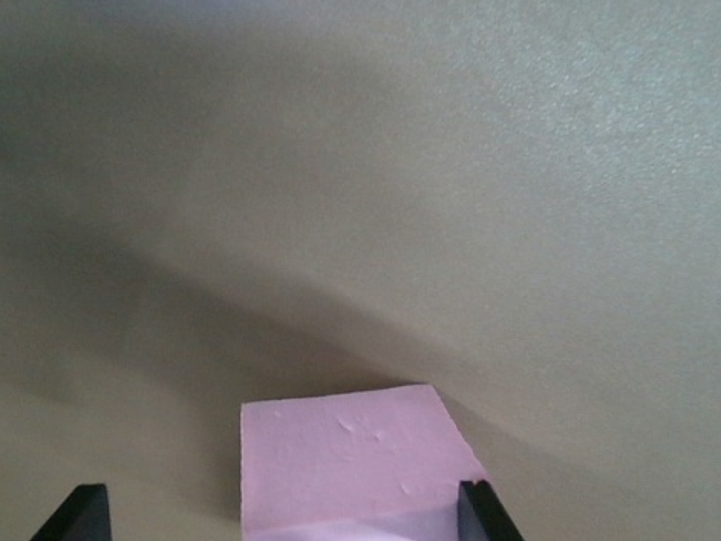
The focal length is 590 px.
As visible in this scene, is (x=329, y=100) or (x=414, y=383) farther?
(x=414, y=383)

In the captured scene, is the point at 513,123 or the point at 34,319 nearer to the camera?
the point at 513,123

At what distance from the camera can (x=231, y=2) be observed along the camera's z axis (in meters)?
0.160

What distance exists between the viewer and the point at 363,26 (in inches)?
6.39

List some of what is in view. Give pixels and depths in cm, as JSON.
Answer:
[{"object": "pale pink cube", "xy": [343, 511], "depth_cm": 14.2}]

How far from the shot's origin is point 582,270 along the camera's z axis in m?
0.184

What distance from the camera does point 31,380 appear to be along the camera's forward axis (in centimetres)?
19.8

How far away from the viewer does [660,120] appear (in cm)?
17.0

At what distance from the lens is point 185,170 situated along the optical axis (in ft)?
0.574

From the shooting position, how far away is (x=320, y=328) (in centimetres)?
19.0

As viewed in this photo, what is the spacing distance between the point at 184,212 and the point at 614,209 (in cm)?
12.8

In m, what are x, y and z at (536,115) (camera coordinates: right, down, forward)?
(0.049, -0.043, 0.169)

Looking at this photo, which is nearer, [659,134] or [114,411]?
[659,134]

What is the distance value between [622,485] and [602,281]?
0.248 feet

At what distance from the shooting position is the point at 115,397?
199mm

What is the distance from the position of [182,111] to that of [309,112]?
0.122ft

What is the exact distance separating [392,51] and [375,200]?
0.137 feet

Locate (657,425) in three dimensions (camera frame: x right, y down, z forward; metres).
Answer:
(0.098, 0.051, 0.200)
